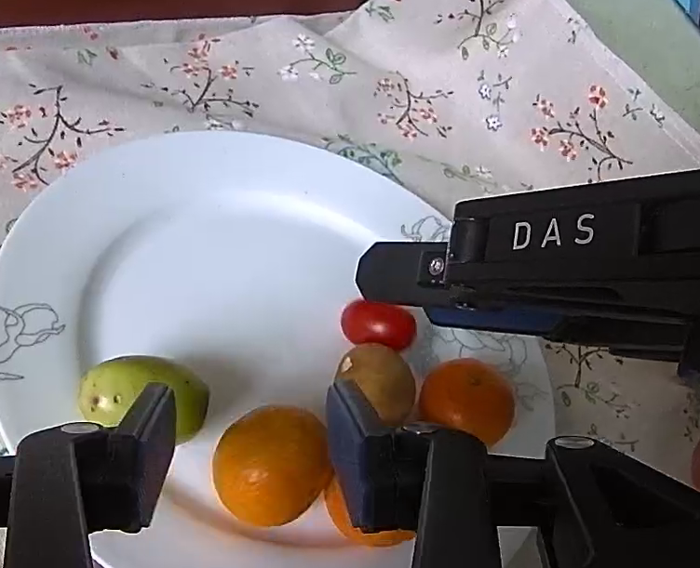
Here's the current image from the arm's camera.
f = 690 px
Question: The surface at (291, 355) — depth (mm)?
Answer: 242 mm

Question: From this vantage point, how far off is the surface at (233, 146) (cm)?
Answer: 28.6 cm

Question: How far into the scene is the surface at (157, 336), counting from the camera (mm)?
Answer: 225 mm

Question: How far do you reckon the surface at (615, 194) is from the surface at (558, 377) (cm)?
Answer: 18.7 cm

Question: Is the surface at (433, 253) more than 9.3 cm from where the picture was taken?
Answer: Yep

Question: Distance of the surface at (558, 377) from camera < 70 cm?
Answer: Yep

